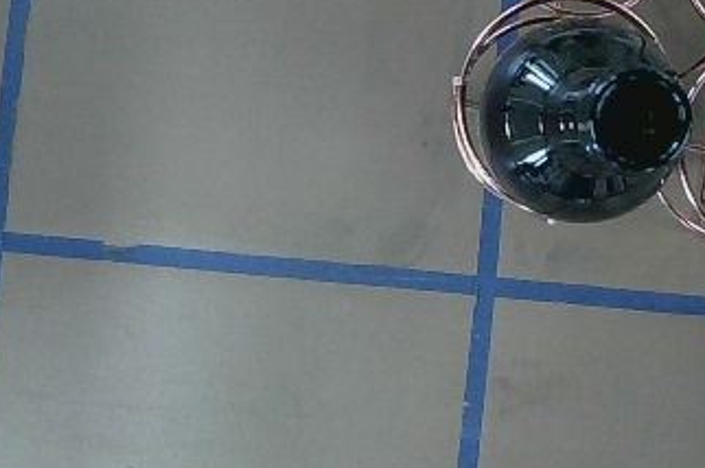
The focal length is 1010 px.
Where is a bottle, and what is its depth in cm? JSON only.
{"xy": [587, 114], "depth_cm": 25.3}
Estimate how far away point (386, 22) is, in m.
0.50
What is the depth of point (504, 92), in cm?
34.4
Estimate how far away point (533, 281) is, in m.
0.50
